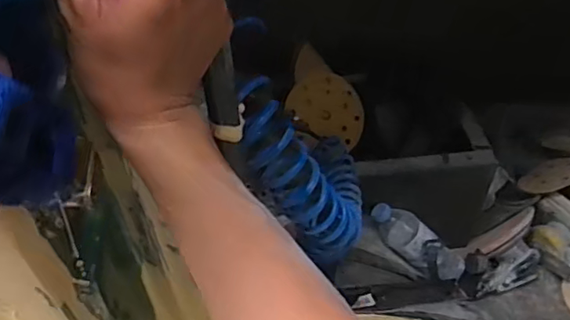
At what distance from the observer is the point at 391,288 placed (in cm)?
80.8

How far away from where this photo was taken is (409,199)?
0.885 m

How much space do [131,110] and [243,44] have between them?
35.03 inches

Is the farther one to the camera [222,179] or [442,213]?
[442,213]

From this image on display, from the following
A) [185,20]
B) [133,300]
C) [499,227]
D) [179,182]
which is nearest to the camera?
[185,20]

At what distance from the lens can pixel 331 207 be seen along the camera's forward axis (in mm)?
561

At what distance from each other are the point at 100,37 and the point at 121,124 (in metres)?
0.051

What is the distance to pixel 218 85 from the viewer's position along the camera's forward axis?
0.440 m

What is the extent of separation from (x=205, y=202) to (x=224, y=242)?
26 millimetres

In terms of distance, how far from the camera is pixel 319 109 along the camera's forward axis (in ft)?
3.110

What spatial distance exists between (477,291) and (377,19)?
535 millimetres

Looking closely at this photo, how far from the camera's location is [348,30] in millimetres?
1108

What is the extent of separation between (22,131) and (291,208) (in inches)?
14.41

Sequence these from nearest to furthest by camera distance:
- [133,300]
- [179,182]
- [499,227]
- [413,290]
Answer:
[179,182]
[133,300]
[413,290]
[499,227]

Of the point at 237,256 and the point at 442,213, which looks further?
the point at 442,213

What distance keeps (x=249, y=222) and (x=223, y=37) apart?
0.111 meters

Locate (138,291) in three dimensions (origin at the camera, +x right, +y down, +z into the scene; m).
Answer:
(-0.131, 0.118, 0.505)

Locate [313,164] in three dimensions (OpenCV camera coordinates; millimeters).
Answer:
(27, 5, 533)

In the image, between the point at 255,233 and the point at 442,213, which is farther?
the point at 442,213

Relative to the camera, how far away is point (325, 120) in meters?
0.952

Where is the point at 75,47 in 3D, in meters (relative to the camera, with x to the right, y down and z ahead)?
(-0.109, -0.059, 0.303)

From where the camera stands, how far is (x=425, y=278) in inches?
34.45

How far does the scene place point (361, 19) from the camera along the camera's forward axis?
1.097 meters
